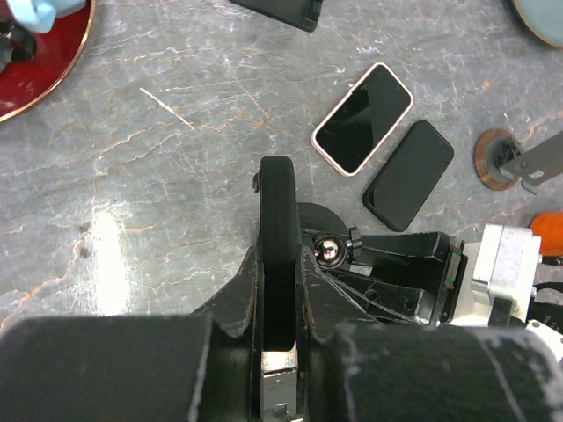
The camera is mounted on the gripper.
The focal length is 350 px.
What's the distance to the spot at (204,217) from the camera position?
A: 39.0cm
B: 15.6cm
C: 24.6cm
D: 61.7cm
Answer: A
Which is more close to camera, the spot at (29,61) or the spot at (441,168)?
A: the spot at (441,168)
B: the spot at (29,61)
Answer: B
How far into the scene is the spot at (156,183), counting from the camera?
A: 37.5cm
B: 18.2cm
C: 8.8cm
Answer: A
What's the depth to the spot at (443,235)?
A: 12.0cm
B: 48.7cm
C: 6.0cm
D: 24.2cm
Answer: D
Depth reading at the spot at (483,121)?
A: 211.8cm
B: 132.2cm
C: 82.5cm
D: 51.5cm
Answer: D
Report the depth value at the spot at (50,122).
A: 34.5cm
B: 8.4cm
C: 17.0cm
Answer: A
